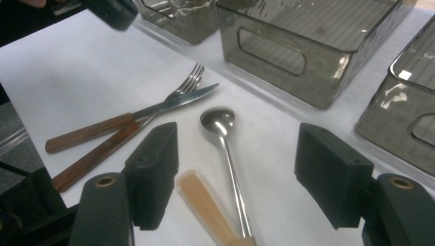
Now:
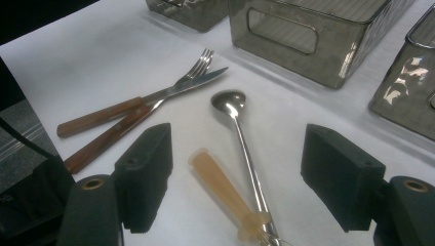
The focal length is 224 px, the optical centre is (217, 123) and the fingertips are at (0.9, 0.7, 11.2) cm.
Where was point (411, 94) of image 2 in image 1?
[395, 120]
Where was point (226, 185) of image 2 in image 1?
[211, 209]
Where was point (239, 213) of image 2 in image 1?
[224, 239]
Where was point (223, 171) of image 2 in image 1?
[209, 194]
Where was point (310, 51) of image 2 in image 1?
[298, 72]
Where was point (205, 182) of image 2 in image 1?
[192, 205]
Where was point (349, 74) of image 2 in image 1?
[336, 95]
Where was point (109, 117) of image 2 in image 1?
[99, 133]
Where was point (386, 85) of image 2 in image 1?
[372, 109]
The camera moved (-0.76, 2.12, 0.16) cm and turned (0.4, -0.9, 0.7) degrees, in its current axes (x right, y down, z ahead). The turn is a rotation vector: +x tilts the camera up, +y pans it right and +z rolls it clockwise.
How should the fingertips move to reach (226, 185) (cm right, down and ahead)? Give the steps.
Same point in image 1: (211, 209)
Lens distortion: small
With the camera's turn undone = (211, 209) rotated by (-0.4, 0.9, -0.7) degrees = (216, 211)
Shift in y = 211 − 185 = 26 px
Pixels from centre = 211 − 123 = 88 px
Depth = (focal length × move down − pixels from centre × move ahead) ÷ shift = (224 × 2.12 − 88 × 0.16) ÷ 26 = (474.88 − 14.08) ÷ 26 = 460.8 ÷ 26 = 17.7 cm
Right of the camera = (x − centre x) × depth ÷ focal length = (226 − 217) × 17.7 ÷ 224 = 0.7 cm
Down from the camera = (y − centre y) × depth ÷ focal length = (185 − 123) × 17.7 ÷ 224 = 4.9 cm
From the fingertips = (right, down, depth) − fingertips = (0.7, 4.9, 17.7) − (0.9, 0.7, 11.2) = (-0.2, 4.2, 6.5) cm
Would closing now pinch that exact spot? no
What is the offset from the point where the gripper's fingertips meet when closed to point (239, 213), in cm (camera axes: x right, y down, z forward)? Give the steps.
Same point in image 1: (224, 239)
Lens distortion: small
With the camera's turn undone = (224, 239) rotated by (-0.4, 0.9, -0.7) degrees = (229, 241)
Shift in y = 241 − 213 = 28 px
Pixels from centre = 241 − 123 = 118 px
Depth = (focal length × move down − pixels from centre × move ahead) ÷ shift = (224 × 2.12 − 118 × 0.16) ÷ 28 = (474.88 − 18.88) ÷ 28 = 456 ÷ 28 = 16.3 cm
Right of the camera = (x − centre x) × depth ÷ focal length = (239 − 217) × 16.3 ÷ 224 = 1.6 cm
Down from the camera = (y − centre y) × depth ÷ focal length = (213 − 123) × 16.3 ÷ 224 = 6.5 cm
From the fingertips = (right, down, depth) − fingertips = (1.6, 6.5, 16.3) − (0.9, 0.7, 11.2) = (0.7, 5.8, 5.1) cm
Would closing now pinch that exact spot? no
